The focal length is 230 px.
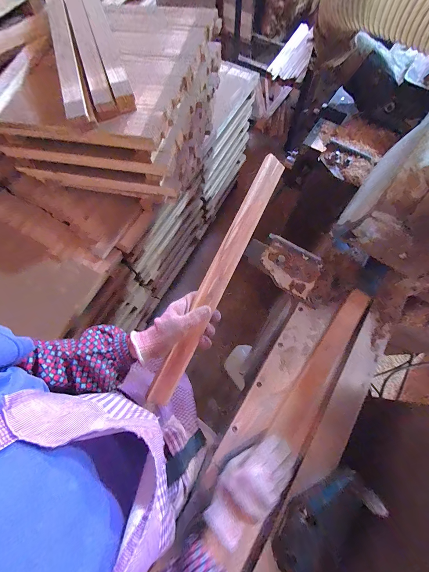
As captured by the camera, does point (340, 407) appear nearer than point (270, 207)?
Yes

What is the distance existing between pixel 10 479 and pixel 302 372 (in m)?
0.484

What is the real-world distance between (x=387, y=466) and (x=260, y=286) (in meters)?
0.935

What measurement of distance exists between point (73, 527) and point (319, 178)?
976 mm

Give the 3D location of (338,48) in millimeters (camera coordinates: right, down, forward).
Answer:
(329, -630, 610)

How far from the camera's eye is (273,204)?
37.64 inches

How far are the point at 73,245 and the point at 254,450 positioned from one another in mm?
791

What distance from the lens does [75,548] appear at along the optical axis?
0.167m

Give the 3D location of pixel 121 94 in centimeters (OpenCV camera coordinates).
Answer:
(-20.2, -41.4, 49.8)

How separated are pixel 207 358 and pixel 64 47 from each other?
131.1 cm

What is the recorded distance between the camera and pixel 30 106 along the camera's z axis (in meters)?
0.623

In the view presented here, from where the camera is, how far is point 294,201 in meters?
0.918

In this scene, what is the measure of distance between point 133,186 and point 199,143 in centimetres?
28.0

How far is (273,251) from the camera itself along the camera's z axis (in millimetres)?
584

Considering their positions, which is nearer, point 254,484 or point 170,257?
point 254,484

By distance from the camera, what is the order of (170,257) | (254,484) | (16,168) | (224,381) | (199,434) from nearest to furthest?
1. (254,484)
2. (199,434)
3. (16,168)
4. (170,257)
5. (224,381)

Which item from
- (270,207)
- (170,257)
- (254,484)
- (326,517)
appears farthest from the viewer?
(170,257)

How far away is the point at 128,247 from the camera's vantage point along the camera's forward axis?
776 mm

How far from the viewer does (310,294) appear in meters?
0.553

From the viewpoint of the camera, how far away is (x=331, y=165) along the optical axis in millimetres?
681

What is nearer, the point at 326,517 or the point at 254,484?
the point at 254,484

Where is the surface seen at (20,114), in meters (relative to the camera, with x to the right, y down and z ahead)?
(-0.525, -0.464, 0.624)

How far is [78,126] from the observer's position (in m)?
0.514
